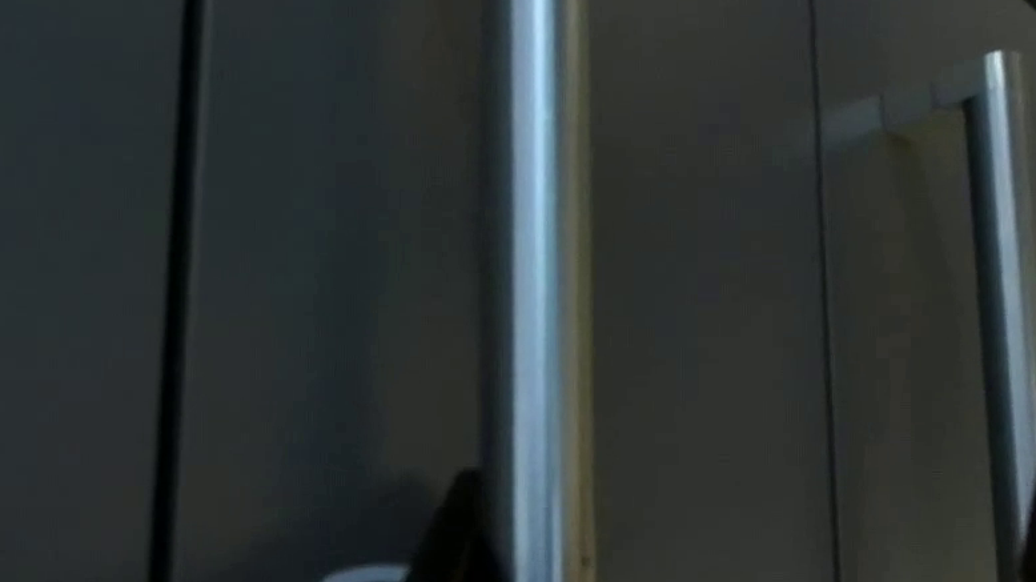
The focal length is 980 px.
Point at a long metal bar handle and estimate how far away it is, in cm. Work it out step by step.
Position in the image: (537, 434)
Opposite edges: (491, 288), (589, 287)
Span in the image = √((589 − 491)² + (288 − 287)²) = 98 px
True span ≈ 1.4 cm
Depth = focal length × true span ÷ span in the image = 980 × 1.4 ÷ 98 = 14.0 cm
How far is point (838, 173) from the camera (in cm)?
25.6
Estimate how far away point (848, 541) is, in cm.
24.1
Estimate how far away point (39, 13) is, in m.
0.12
